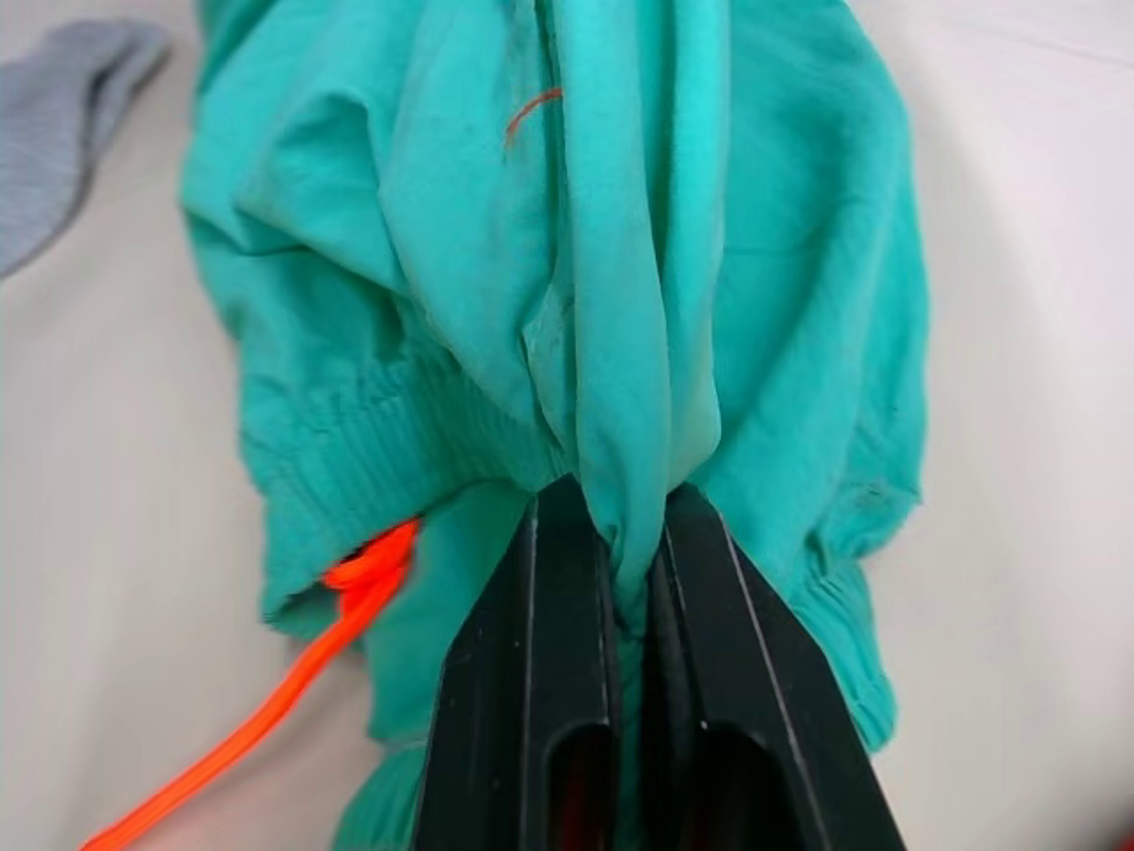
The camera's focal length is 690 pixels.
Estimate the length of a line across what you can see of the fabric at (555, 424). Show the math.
Real span: about 14.2 cm
Edge pixels: (241, 424), (922, 424)
Span in the image = 922 - 241 = 681 px
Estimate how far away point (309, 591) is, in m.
0.142
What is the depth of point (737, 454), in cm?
11.4
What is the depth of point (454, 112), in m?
0.118
